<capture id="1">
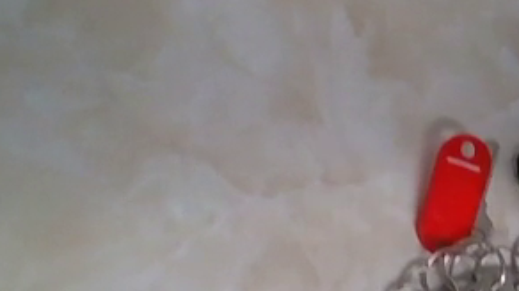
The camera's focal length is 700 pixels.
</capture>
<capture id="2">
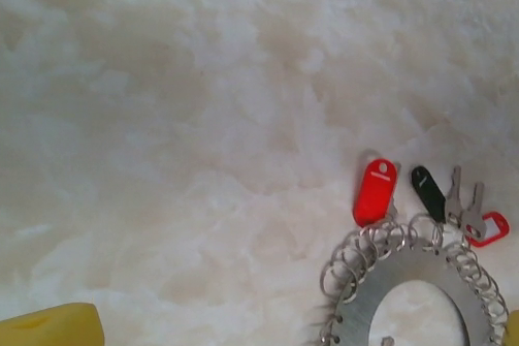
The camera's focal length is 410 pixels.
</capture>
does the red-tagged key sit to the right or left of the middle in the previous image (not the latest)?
Right
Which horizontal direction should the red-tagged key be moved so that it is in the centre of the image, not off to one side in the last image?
Left
